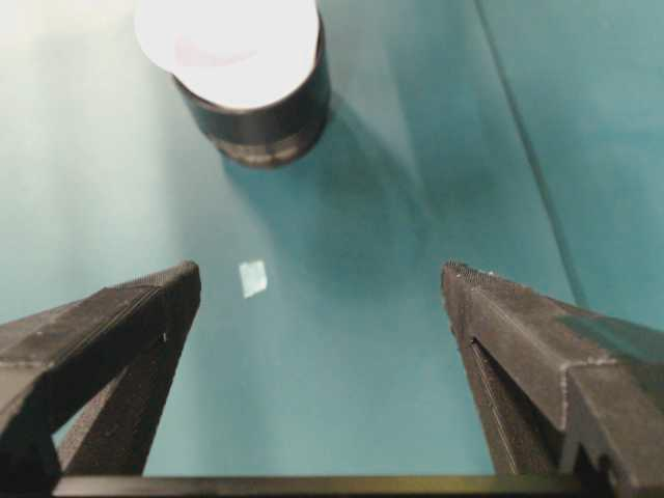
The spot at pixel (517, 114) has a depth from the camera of 13.5 in.
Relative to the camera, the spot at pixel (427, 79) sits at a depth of 13.8 in.
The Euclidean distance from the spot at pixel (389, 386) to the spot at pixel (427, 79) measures 6.6 in.
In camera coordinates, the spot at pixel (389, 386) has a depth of 12.0 in.
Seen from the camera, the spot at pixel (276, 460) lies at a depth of 11.7 in.
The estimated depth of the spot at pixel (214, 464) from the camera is 11.7 in.
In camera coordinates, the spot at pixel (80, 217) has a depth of 13.3 in.
